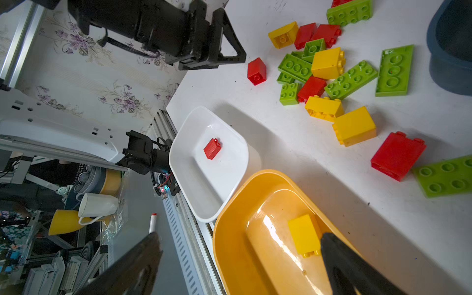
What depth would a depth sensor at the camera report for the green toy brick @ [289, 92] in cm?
About 30.2 cm.
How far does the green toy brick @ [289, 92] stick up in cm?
I'd say 2.3 cm.
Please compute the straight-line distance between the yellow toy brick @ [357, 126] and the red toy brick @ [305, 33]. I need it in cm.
Approximately 21.8 cm.
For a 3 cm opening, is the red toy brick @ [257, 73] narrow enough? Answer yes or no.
no
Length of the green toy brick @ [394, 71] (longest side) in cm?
Around 6.8 cm, longest side.
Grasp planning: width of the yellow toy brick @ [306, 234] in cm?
I'd put it at 3.6 cm.
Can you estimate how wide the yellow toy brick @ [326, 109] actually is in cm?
3.2 cm wide.
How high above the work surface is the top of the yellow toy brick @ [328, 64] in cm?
It reaches 3.2 cm.
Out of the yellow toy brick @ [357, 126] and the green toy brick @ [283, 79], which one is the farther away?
The green toy brick, it's more distant.
